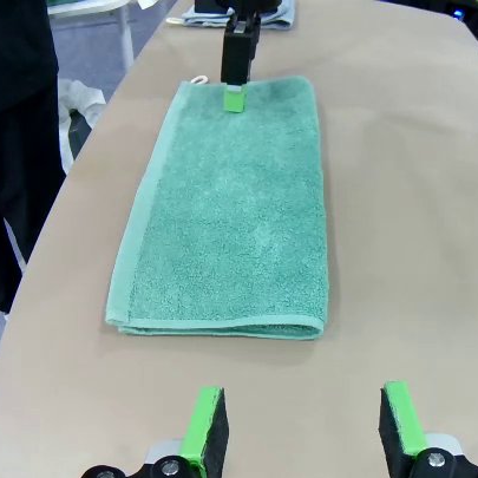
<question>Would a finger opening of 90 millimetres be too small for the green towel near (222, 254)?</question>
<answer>Yes.</answer>
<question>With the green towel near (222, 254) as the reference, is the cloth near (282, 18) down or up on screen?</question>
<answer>up</answer>
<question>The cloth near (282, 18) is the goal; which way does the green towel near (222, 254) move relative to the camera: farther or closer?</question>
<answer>farther</answer>
